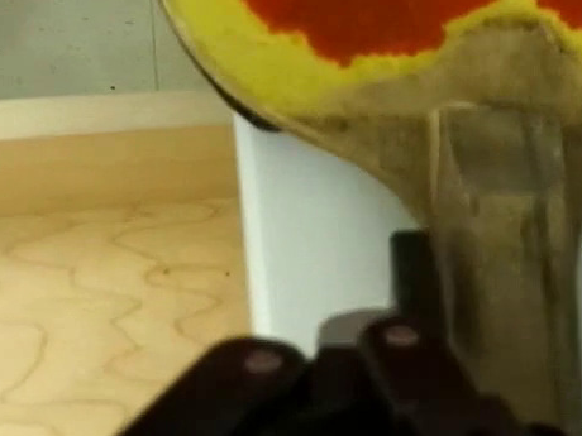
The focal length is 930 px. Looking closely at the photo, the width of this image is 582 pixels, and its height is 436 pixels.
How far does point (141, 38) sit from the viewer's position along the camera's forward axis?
1.083m

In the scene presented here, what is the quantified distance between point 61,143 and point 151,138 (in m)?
0.027

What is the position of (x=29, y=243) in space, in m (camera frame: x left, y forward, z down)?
(0.093, 0.343, 0.009)

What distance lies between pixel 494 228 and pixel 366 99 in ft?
0.108

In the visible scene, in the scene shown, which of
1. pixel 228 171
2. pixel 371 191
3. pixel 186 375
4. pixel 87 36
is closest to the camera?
pixel 186 375

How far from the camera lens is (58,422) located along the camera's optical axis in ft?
1.087

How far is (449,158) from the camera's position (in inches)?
6.31

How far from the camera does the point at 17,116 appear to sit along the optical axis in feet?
0.939

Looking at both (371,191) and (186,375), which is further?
(371,191)

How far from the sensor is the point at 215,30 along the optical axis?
16.7 centimetres

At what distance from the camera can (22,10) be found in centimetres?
108.1

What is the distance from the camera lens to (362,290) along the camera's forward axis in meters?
0.176

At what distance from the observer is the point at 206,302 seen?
343 mm

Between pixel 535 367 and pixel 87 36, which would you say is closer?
pixel 535 367

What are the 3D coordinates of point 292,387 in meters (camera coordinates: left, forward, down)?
(0.000, 0.116, 0.021)

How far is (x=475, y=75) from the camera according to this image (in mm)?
168

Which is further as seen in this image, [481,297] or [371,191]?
[371,191]

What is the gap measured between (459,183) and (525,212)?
0.040 ft

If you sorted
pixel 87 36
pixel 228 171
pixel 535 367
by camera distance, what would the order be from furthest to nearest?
pixel 87 36, pixel 228 171, pixel 535 367

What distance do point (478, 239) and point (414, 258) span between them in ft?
0.042

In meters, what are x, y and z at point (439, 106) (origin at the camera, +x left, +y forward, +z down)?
(-0.027, 0.166, -0.020)

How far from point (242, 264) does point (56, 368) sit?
7.4 centimetres
